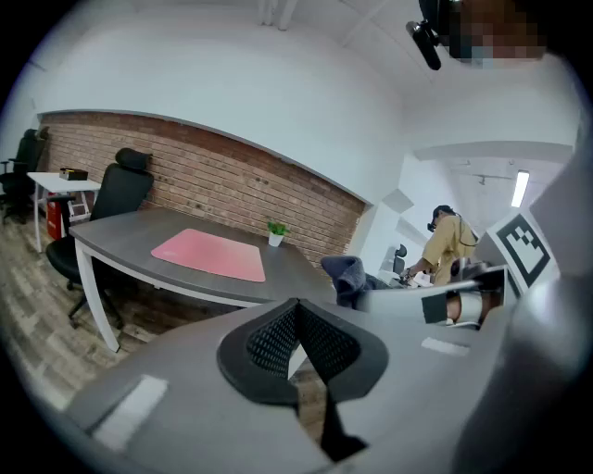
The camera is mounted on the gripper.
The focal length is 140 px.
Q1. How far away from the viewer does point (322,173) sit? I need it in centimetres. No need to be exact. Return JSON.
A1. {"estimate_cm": 108}

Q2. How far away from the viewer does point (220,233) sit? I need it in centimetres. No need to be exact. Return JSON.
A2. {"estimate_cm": 84}

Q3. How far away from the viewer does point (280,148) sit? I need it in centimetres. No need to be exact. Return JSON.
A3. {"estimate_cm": 93}

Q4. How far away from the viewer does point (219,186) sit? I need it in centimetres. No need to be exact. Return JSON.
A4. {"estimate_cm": 98}

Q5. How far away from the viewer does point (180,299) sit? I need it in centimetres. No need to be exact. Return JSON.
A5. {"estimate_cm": 94}

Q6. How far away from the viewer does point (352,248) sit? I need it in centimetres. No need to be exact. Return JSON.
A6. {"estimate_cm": 146}

